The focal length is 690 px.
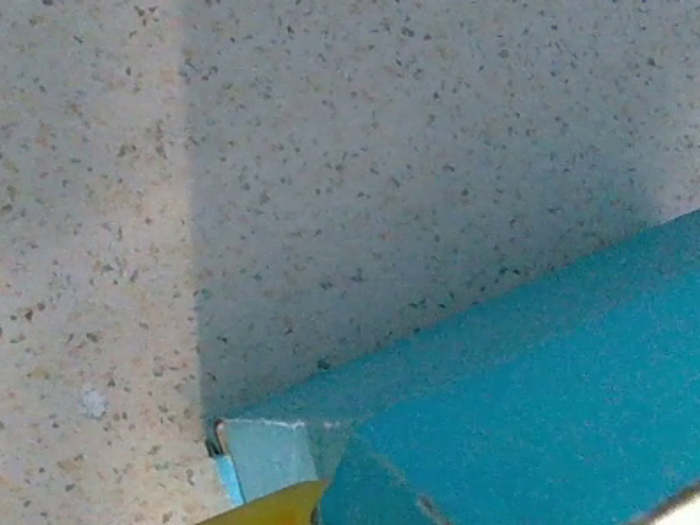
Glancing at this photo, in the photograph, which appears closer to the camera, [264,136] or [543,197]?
[264,136]

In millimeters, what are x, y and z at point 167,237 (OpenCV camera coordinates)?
(-57, -8, 215)

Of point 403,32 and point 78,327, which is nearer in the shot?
point 78,327

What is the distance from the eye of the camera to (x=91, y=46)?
21.3 centimetres

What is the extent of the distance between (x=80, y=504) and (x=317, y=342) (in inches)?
3.41

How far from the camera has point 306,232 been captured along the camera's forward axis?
23.1 centimetres

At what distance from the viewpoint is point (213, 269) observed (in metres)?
0.218

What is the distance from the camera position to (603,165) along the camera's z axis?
276mm

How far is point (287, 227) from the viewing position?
0.229m

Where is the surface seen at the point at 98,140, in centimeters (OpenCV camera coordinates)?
(-7.8, -3.8, 21.1)

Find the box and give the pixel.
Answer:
(619, 377)

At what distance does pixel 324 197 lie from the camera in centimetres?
23.4

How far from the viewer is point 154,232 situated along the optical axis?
0.214 metres

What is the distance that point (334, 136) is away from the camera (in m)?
0.238

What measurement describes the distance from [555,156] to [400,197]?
69 mm

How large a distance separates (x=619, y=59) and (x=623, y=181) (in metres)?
0.051

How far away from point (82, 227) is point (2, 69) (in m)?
0.052

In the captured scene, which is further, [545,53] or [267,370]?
[545,53]
